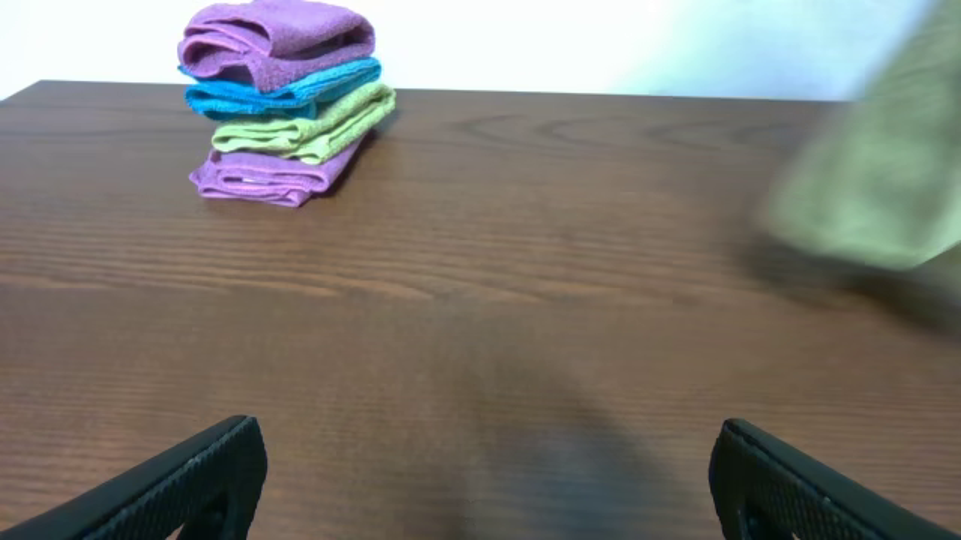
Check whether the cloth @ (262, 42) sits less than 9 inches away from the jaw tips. Nope
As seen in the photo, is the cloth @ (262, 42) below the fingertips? Nope
